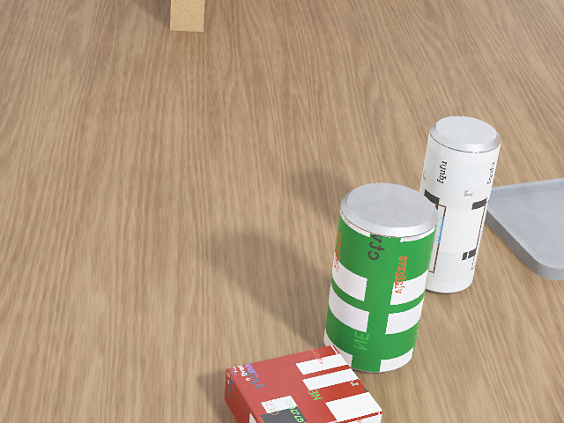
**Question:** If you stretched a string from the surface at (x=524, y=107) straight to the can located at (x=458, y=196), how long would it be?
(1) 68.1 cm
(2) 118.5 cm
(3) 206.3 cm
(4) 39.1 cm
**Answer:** 4

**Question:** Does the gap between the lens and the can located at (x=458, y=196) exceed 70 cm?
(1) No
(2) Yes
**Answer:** 2

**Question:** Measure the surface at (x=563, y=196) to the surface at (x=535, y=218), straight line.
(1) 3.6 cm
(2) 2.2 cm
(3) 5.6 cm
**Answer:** 3

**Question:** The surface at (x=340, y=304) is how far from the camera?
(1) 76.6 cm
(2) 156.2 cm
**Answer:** 1

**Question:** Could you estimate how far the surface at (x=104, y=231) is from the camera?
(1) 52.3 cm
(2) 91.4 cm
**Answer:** 2

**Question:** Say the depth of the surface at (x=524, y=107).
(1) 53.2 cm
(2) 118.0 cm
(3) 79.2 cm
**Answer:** 2

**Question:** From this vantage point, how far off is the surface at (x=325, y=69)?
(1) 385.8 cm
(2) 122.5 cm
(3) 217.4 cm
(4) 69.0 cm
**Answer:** 2

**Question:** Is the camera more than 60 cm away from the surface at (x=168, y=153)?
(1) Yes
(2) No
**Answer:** 1

